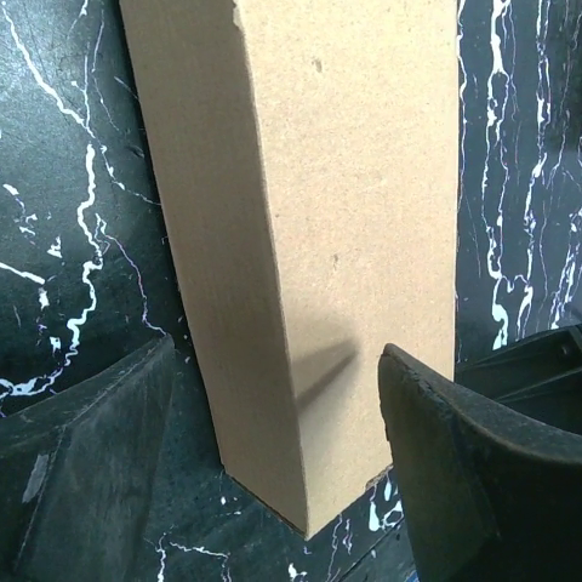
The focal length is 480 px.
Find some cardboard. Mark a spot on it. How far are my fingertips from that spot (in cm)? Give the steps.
Where the fingertips would meet: pixel (273, 354), depth ≈ 14.9 cm
Cardboard: pixel (301, 118), depth ≈ 11.8 cm
Ahead = object depth − fingertip depth = 11.8 − 14.9 = -3.1 cm
Right of the fingertips ≈ 0.7 cm
Down from the fingertips ≈ -6.3 cm
Distance = √(ahead² + right² + down²) = √((-3.1)² + 0.7² + (-6.3)²) = 7.1 cm
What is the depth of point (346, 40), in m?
0.122
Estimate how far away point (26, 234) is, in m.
0.134
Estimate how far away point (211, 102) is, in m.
0.118
